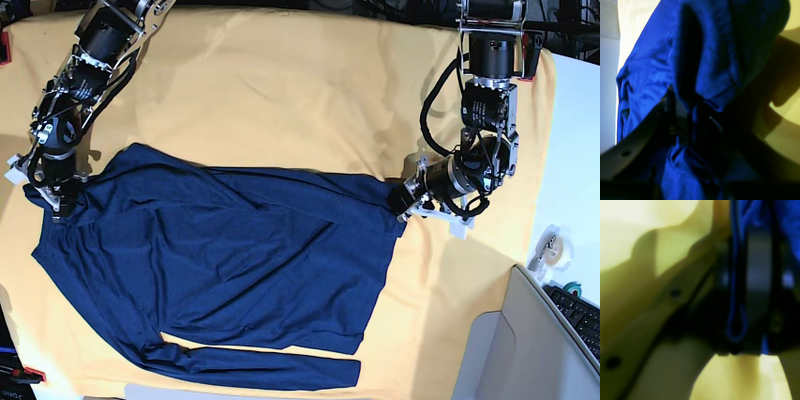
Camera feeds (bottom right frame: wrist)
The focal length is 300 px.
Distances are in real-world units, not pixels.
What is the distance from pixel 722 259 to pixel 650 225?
27 millimetres

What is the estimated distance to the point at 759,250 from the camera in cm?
9.1

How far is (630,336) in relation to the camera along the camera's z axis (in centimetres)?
7.4

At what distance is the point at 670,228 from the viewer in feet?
0.341

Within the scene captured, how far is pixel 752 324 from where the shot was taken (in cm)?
9.6

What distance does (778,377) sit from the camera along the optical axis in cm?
16.5

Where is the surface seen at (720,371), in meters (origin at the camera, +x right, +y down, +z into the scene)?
(0.010, 0.033, 0.141)

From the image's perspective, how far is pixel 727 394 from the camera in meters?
0.149

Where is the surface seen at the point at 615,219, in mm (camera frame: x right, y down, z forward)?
(-25, -25, 95)

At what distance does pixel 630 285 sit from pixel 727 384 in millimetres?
72

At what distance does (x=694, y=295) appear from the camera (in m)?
0.088

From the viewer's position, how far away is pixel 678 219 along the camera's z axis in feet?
0.341

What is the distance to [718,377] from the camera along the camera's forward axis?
0.463 ft

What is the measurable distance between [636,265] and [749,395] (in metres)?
0.095

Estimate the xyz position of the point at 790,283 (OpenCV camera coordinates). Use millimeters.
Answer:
(27, -5, 85)
